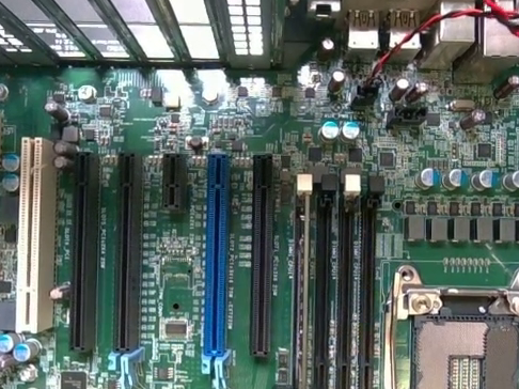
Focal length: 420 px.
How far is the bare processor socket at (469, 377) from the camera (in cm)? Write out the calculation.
Physical span ≈ 5.0 cm
Endpoints: (413, 376), (518, 379)
Apparent span = √((518 - 413)² + (379 - 376)²) = 105 px
Depth = focal length × physical span / apparent span = 420 × 5.0 / 105 = 20.0 cm
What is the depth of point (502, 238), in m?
0.19
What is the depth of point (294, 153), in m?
0.20
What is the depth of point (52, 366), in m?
0.20
